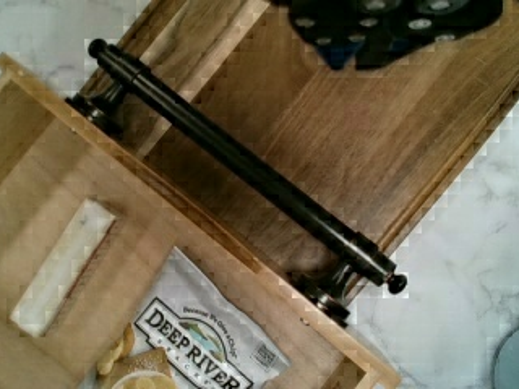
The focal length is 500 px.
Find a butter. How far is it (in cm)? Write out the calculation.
Location: (64, 268)
Endpoints: (23, 329), (102, 206)
Apparent span = √((102 - 23)² + (329 - 206)²) = 146 px
Actual span ≈ 11.8 cm
Depth = focal length · actual span / apparent span = 500 · 11.8 / 146 = 40.4 cm
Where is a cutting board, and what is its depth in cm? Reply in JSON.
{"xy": [356, 153], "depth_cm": 43.8}
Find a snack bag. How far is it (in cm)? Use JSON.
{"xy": [206, 336], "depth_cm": 39.3}
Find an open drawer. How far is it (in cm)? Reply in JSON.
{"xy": [0, 153], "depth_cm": 42.8}
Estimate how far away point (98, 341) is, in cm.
43.4
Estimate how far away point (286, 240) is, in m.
0.435
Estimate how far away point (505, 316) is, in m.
0.429
